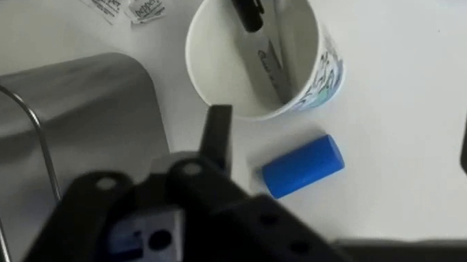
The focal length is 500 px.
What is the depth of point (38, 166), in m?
0.263
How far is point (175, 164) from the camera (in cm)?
11.9
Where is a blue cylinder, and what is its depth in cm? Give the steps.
Position in the image: (312, 162)
Endpoints: (266, 184), (338, 149)
Size in the image = √((338 - 266)² + (184 - 149)²) = 80 px
Physical size ≈ 6.3 cm
Depth = focal length · physical size / size in the image = 500 · 6.3 / 80 = 39.4 cm
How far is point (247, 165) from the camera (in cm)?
42.8
